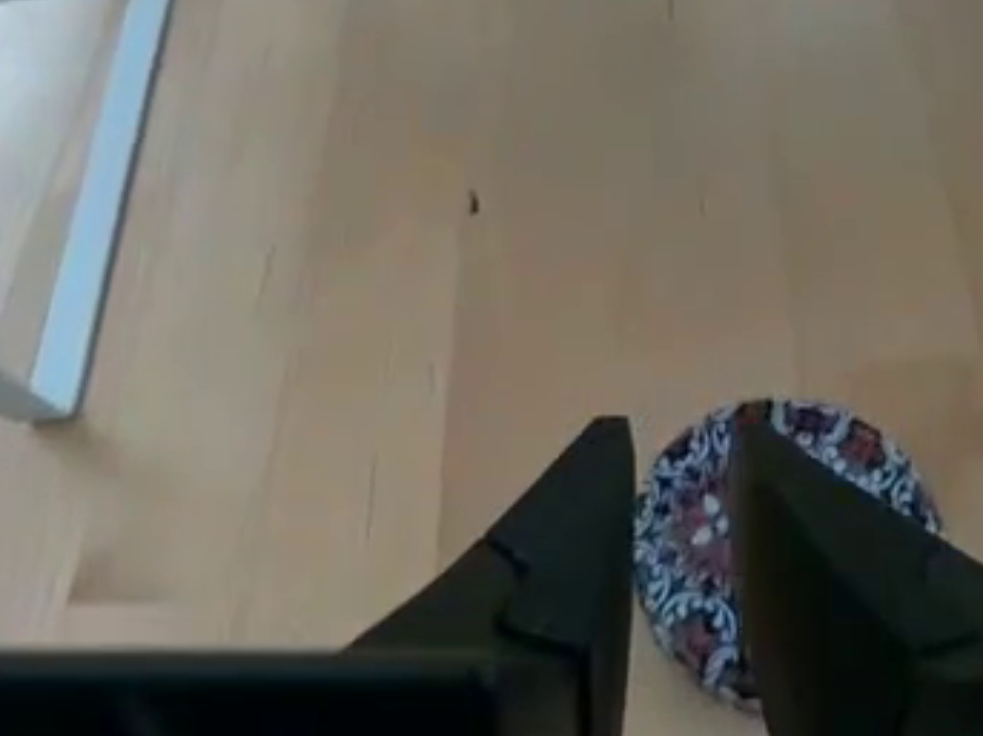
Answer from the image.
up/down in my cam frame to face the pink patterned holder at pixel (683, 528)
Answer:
down
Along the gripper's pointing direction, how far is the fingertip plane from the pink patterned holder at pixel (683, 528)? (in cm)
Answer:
roughly 6.2 centimeters
